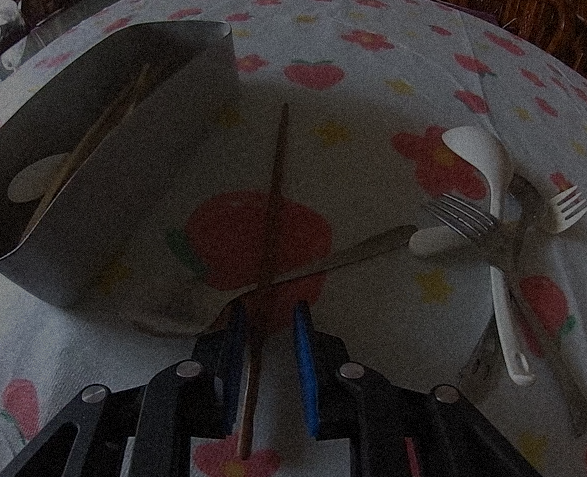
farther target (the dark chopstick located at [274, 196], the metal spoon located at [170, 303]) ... The dark chopstick
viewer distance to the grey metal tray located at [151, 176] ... 5.9 inches
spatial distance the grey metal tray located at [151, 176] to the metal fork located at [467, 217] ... 6.7 inches
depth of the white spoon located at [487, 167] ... 5.9 inches
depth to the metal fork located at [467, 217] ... 5.8 inches
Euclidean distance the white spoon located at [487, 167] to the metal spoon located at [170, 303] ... 7.2 inches
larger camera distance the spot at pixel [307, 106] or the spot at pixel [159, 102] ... The spot at pixel [307, 106]
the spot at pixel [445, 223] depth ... 6.0 inches
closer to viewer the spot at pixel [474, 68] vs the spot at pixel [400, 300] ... The spot at pixel [400, 300]
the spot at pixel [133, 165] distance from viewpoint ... 5.2 inches
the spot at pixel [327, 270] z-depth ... 5.6 inches
